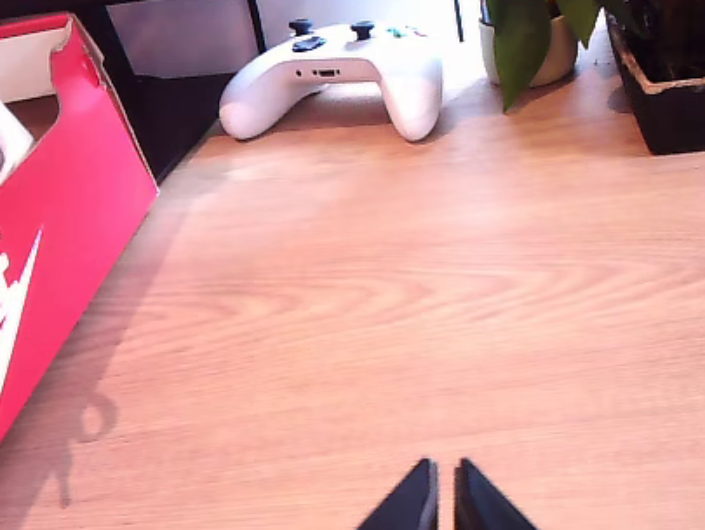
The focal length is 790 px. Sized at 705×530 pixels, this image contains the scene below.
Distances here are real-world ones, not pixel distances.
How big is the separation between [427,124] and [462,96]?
5.9cm

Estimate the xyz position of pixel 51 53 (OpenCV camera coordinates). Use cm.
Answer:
(-15.0, -10.6, 42.5)

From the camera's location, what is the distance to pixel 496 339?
13.19 inches

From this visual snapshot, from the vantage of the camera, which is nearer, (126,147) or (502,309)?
(502,309)

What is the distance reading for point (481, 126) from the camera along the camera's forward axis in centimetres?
50.6

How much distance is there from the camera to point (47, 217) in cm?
39.4

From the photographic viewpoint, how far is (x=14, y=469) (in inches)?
13.31

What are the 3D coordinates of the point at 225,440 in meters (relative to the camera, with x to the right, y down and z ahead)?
(-0.051, 0.071, 0.324)

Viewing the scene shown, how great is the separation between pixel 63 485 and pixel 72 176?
0.164m

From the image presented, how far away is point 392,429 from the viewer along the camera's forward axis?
12.05 inches

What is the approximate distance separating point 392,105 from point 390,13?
120mm

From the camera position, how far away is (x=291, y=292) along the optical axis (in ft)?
1.308

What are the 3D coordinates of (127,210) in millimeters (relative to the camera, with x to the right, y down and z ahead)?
(-126, -31, 469)

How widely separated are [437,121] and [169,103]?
225mm

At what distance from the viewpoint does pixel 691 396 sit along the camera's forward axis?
0.283 meters

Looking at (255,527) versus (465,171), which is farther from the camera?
(465,171)

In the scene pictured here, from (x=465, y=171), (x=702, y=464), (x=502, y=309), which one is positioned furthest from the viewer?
(x=465, y=171)

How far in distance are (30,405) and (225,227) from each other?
14.7cm

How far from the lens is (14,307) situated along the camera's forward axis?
0.360m

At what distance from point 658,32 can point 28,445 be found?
1.318 ft

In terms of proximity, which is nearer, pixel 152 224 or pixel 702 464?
pixel 702 464

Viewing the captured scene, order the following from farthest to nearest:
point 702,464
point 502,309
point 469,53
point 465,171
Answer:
point 469,53 > point 465,171 > point 502,309 > point 702,464

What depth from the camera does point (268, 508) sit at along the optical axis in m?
0.289
